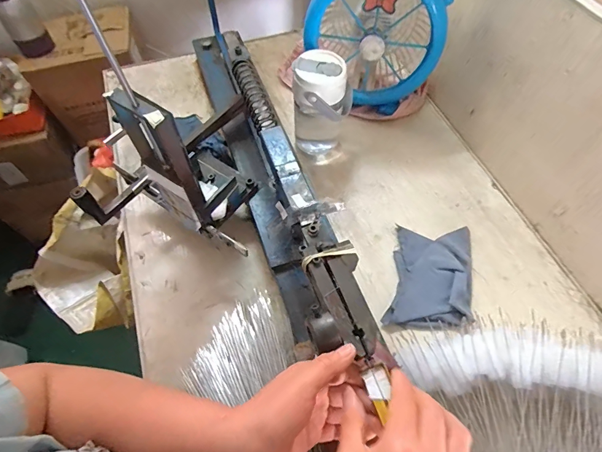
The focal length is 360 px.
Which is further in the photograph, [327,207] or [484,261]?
[484,261]

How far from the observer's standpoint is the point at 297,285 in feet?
1.56

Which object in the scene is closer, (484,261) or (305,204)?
(305,204)

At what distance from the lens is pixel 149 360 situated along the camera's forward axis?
46.4 centimetres

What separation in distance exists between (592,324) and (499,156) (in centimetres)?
28.5

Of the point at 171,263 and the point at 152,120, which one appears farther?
the point at 171,263

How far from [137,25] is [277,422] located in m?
1.15

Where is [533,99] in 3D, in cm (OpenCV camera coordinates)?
(33.7, -18.3, 51.9)

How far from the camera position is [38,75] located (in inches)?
36.85

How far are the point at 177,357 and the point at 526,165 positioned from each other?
1.910 feet

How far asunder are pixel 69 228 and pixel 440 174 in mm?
647

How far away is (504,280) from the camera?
20.70 inches

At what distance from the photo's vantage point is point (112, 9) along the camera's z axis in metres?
1.01

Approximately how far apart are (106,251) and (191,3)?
819 mm

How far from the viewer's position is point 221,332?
47.5 centimetres

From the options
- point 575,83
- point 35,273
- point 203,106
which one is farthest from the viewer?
point 203,106

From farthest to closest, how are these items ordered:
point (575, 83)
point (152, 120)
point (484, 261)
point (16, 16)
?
point (16, 16), point (484, 261), point (575, 83), point (152, 120)

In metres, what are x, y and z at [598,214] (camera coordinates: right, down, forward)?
(0.388, -0.015, 0.468)

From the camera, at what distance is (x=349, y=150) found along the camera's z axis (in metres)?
0.65

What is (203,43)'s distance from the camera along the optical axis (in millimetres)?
750

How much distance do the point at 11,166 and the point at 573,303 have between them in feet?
4.56

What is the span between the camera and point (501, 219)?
0.58 m

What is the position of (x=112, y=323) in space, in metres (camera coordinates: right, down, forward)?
(-0.328, 0.170, 0.622)
